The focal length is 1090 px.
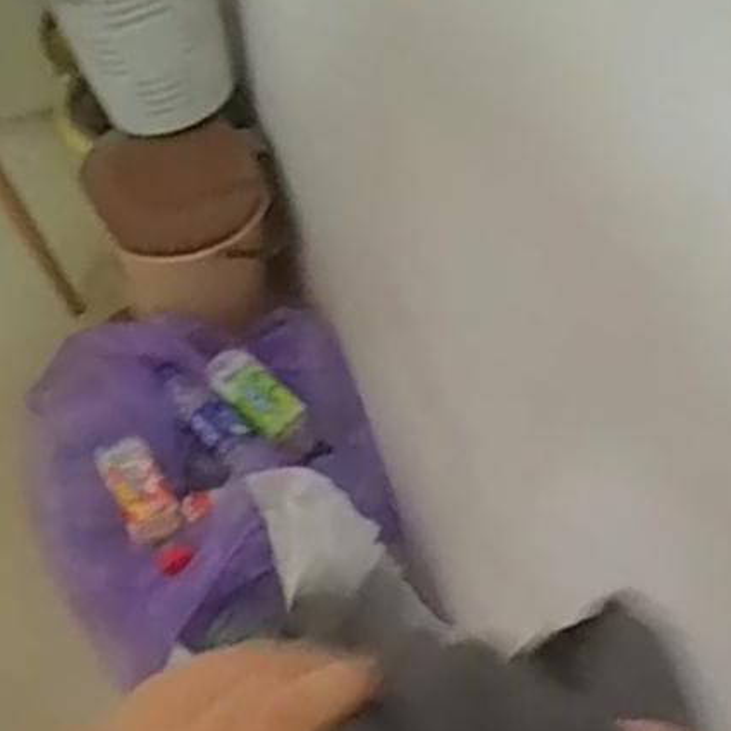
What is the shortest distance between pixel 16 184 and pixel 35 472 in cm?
48.7

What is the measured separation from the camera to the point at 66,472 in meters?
1.56

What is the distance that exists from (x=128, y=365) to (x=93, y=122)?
45.4cm

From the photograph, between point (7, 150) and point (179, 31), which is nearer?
point (179, 31)

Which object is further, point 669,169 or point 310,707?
point 669,169

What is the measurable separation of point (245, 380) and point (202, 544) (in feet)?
0.76

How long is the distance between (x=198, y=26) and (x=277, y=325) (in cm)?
40.3

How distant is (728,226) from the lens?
630 millimetres

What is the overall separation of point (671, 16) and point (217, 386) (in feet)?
3.18

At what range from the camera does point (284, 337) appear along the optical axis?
4.945 ft

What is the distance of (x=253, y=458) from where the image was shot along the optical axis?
4.898 ft

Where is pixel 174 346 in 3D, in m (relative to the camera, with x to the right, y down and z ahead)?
(-0.280, -0.027, 1.600)

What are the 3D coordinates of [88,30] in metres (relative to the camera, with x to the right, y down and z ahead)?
(-0.357, -0.431, 1.422)

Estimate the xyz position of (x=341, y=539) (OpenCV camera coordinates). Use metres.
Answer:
(-0.031, 0.219, 1.365)

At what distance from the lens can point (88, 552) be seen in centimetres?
146.1

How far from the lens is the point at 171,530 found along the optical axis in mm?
1451

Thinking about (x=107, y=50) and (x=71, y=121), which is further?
(x=71, y=121)

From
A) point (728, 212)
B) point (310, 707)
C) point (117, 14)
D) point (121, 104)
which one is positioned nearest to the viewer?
point (310, 707)

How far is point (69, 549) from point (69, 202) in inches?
23.34

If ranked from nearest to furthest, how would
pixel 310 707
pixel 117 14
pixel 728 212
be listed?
pixel 310 707, pixel 728 212, pixel 117 14

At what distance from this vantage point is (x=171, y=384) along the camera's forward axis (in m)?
1.55

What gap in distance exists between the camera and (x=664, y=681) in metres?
0.35

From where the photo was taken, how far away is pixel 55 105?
175.8 centimetres
